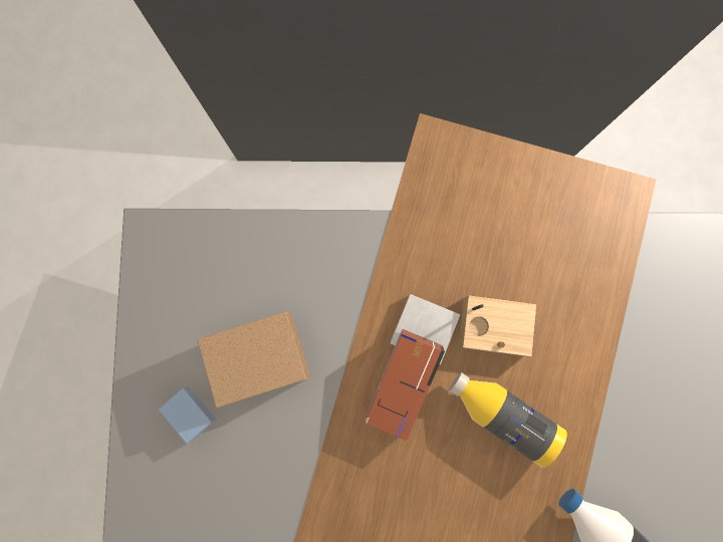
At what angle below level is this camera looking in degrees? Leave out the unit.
82
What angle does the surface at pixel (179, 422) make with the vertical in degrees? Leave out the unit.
90
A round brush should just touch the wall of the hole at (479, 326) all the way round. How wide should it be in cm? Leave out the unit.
3
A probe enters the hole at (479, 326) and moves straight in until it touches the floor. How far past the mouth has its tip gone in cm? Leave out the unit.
1
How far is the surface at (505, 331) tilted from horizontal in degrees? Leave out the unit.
0
